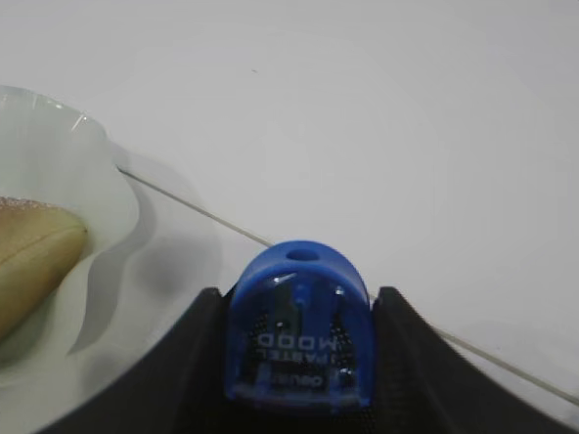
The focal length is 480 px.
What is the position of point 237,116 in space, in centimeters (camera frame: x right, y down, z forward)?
(-4.3, -8.2, 38.9)

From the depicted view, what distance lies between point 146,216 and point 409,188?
0.188 m

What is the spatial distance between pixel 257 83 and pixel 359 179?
138mm

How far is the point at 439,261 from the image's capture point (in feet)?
1.032

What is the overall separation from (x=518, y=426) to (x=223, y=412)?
66mm

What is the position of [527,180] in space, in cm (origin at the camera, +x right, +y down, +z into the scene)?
(18.8, -2.9, 37.6)

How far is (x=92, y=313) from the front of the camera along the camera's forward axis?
26.6 cm

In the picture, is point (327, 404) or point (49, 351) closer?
point (327, 404)

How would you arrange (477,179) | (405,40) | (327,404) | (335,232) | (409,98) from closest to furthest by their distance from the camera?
(327,404) < (335,232) < (477,179) < (409,98) < (405,40)

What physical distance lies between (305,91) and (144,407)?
1.243 feet

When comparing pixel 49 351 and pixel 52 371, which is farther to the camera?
pixel 52 371

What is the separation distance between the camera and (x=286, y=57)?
1.498 feet

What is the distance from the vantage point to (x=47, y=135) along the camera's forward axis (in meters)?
0.290

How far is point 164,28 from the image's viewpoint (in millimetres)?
465

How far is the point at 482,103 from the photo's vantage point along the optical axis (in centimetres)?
44.0

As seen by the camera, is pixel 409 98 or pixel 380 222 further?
pixel 409 98

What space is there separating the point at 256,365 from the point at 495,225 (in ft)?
0.917

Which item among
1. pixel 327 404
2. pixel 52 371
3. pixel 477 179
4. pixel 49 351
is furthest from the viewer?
pixel 477 179

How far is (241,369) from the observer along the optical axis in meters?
0.110

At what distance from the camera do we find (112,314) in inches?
10.52

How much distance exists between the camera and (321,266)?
4.32 inches

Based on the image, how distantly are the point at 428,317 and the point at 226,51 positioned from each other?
1.008ft

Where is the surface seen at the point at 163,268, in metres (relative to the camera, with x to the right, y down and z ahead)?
(-0.075, 0.030, 0.289)
